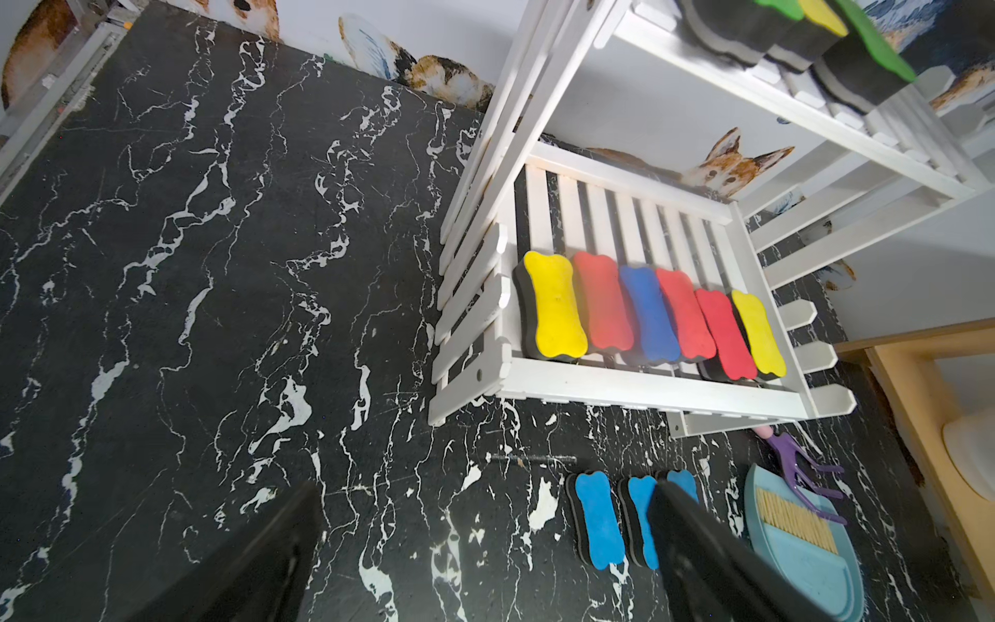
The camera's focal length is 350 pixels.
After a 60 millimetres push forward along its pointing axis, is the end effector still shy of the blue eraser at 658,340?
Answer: yes
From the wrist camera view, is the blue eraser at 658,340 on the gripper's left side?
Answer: no
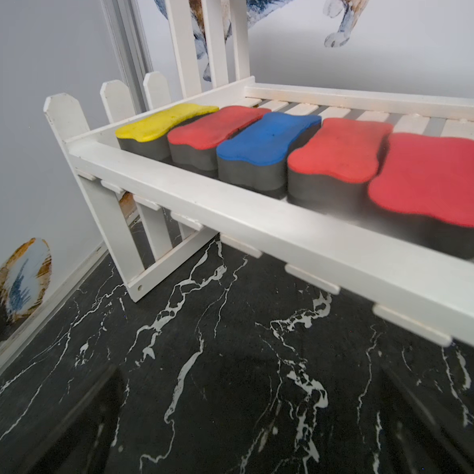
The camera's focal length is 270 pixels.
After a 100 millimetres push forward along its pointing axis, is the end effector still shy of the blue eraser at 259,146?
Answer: no
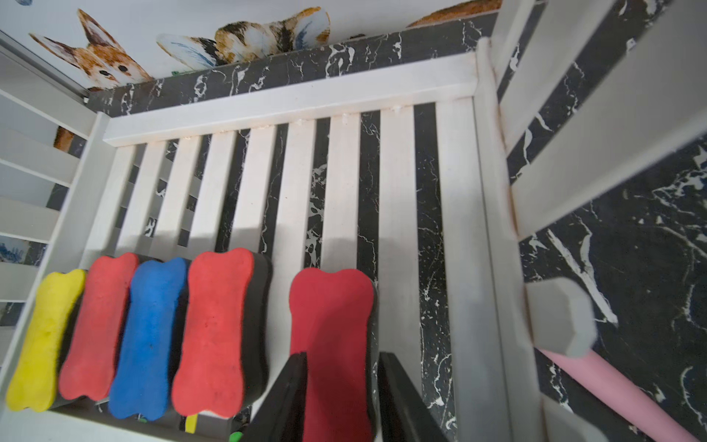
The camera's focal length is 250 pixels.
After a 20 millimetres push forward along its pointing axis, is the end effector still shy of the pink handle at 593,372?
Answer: yes
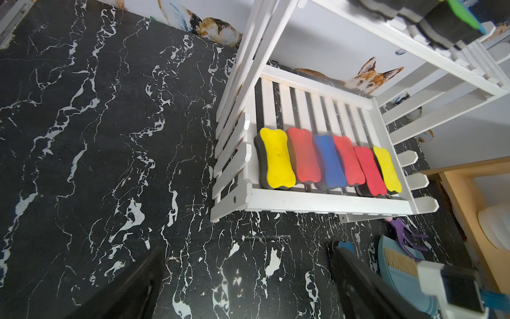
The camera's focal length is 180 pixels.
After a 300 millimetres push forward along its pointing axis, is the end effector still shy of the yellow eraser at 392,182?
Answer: no
